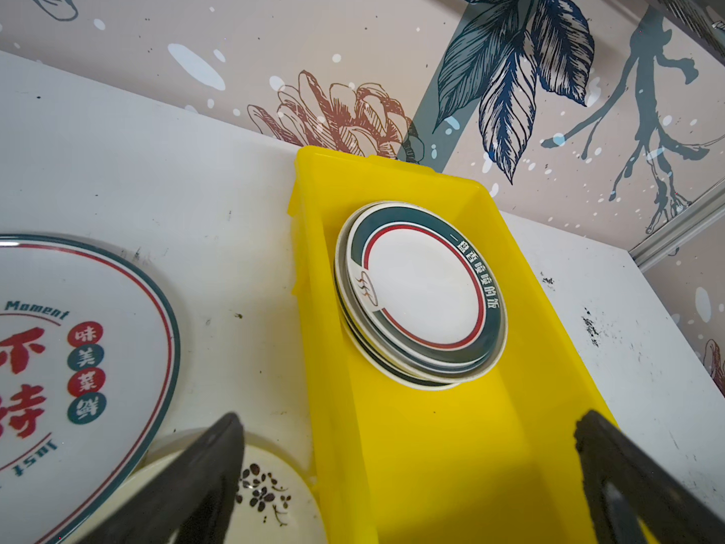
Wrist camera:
Going by the image alone, is the lettered plate at (x=31, y=357) on the right or the left of the cream floral plate at (x=267, y=489)?
(1) right
(2) left
2
To head to the cream floral plate at (x=267, y=489), should the lettered plate at (x=31, y=357) move down or up in the image?
(1) up
(2) down
2
Say the robot moves its gripper 8 inches forward in the direction it's pointing. Would the fingertips end up past where they'd be level with the lettered plate at (x=31, y=357)?
(1) Yes
(2) No
1
